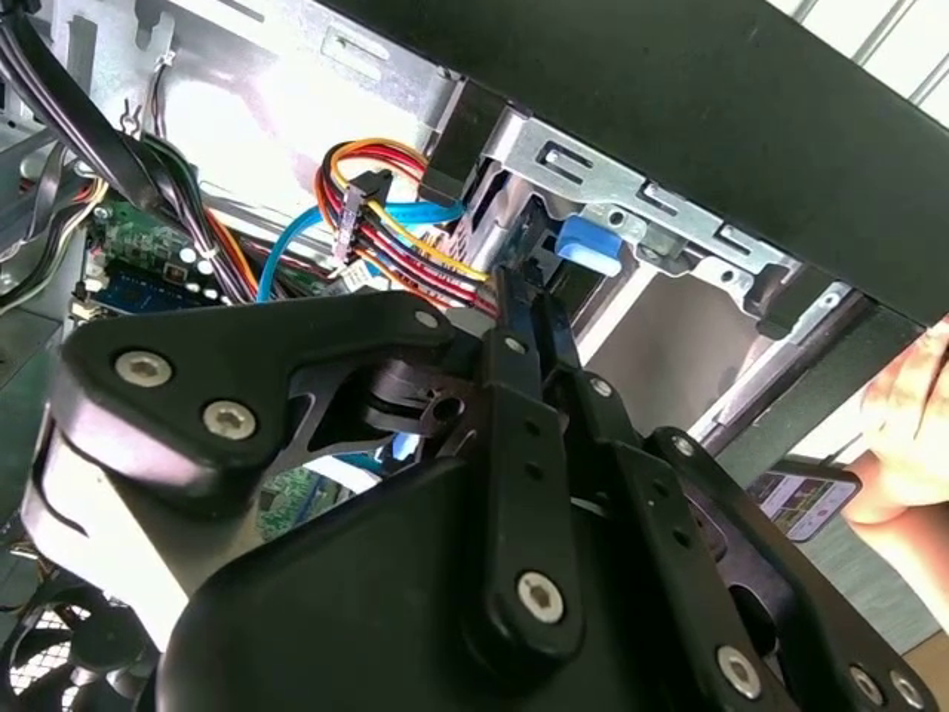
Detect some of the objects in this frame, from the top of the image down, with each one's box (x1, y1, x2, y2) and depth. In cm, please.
black cable bundle: [0, 0, 159, 211], 14.3 cm
metal drive bracket: [485, 108, 799, 316], 14.4 cm
multicolored wire bundle: [142, 135, 259, 303], 22.0 cm
multicolored wire bundle: [314, 138, 495, 313], 15.1 cm
multicolored wire bundle: [0, 178, 108, 316], 28.1 cm
green circuit board: [98, 200, 191, 282], 29.3 cm
blue plastic latch: [555, 217, 623, 277], 14.3 cm
green circuit board: [279, 266, 328, 295], 30.1 cm
green circuit board: [258, 467, 348, 541], 41.2 cm
black computer fan: [0, 571, 156, 712], 32.8 cm

